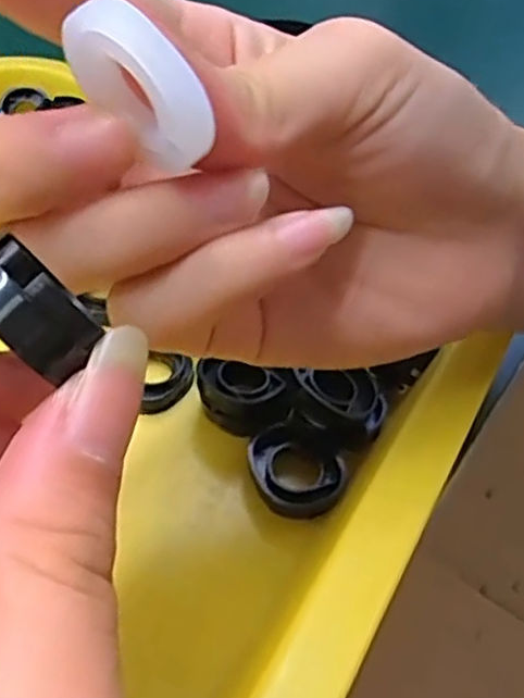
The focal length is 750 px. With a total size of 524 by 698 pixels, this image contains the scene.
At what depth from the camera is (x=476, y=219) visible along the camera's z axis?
6.10 inches

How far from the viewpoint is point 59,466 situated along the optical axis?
3.67 inches

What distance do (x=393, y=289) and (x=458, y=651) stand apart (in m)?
0.93

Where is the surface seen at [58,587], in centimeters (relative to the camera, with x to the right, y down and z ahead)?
(-2.2, 2.5, 8.5)

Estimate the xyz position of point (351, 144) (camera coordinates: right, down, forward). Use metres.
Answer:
(0.016, -0.037, 0.133)

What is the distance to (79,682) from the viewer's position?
0.265 feet

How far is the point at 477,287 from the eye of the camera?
0.16 metres

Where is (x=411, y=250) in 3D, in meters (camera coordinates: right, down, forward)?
(0.031, -0.021, 0.156)

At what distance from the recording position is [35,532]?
0.291 ft

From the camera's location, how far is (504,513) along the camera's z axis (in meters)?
0.98

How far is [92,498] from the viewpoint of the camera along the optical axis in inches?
3.72

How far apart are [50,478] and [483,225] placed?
4.13 inches

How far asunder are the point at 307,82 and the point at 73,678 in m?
0.09

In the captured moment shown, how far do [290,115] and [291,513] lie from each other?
4.56 inches

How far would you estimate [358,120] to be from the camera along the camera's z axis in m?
0.13

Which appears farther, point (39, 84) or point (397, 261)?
point (39, 84)

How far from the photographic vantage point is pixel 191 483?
217mm
